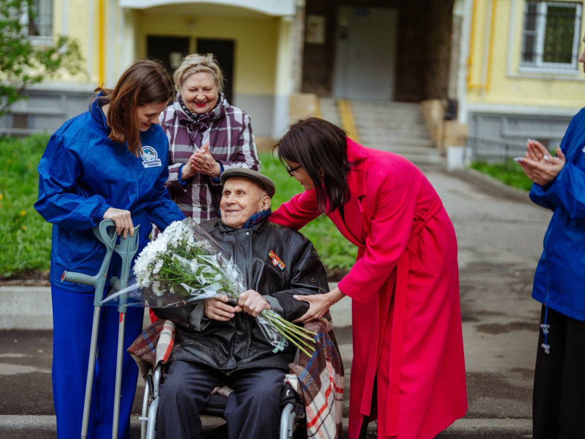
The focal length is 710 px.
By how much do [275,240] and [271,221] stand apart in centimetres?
19

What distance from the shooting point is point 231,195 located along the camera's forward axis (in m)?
3.67

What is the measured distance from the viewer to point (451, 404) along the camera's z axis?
345 centimetres

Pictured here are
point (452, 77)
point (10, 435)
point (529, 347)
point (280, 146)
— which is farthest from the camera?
point (452, 77)

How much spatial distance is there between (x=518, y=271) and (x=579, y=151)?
4.77 meters

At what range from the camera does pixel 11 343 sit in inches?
209

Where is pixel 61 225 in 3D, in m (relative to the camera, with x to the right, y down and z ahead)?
(-1.06, 0.03, 3.24)

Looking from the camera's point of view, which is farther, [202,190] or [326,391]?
[202,190]

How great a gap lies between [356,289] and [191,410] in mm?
931

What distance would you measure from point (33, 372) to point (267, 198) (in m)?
2.24

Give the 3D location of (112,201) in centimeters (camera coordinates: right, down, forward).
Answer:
(-86, -9, 338)

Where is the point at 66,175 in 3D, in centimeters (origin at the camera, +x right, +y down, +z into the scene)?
(-104, -20, 324)

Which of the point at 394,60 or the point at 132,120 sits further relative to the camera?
the point at 394,60

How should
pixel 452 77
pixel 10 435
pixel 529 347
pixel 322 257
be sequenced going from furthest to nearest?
1. pixel 452 77
2. pixel 322 257
3. pixel 529 347
4. pixel 10 435

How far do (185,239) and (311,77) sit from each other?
15.5 meters

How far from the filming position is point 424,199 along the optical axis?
3.37 meters

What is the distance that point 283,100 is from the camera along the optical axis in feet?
52.3

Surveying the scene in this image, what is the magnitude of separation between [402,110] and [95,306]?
14439 mm

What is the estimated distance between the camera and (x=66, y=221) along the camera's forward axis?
10.5 ft

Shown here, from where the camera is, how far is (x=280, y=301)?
11.2 ft

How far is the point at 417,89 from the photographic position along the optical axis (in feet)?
60.2

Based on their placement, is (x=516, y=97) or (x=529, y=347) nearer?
(x=529, y=347)

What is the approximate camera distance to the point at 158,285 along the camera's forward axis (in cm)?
320
